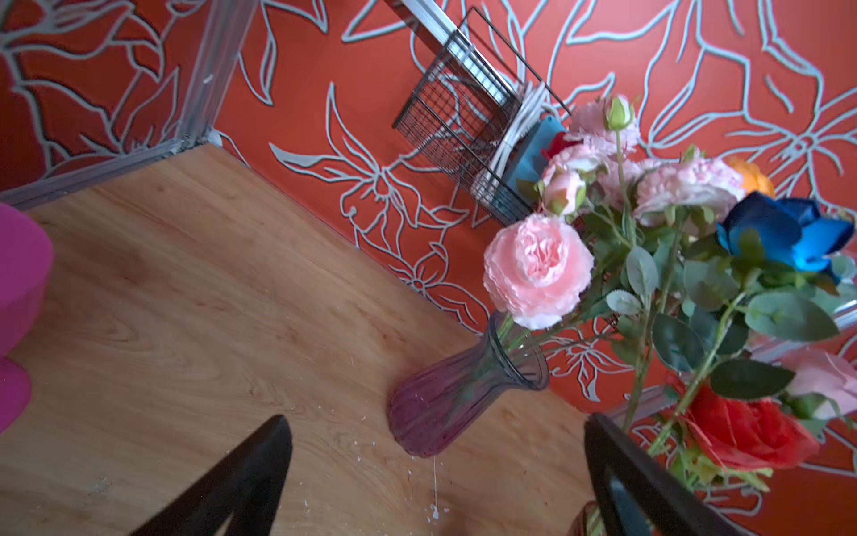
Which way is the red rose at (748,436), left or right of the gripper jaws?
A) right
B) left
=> A
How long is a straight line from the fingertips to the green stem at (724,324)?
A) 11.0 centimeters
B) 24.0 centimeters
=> B
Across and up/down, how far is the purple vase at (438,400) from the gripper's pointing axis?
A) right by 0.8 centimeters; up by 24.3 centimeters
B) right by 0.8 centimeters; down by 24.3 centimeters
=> B
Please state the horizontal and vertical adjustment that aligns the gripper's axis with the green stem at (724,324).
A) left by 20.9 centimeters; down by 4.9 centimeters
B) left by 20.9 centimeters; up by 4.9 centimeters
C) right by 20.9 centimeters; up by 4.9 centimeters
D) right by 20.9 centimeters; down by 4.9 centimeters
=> D
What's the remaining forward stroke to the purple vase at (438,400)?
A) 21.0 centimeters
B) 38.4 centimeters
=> A
